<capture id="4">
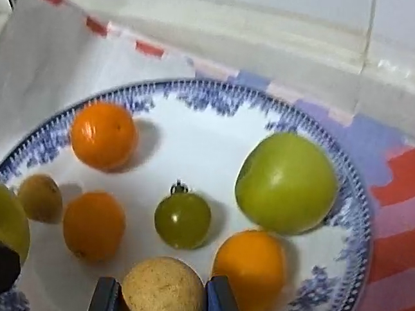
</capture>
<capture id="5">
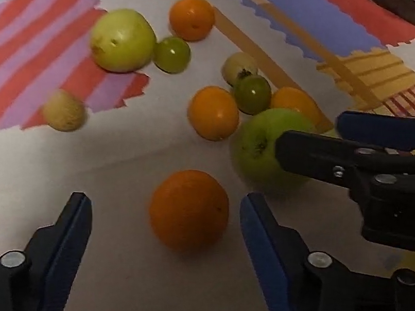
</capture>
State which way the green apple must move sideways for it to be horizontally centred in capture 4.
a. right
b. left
b. left
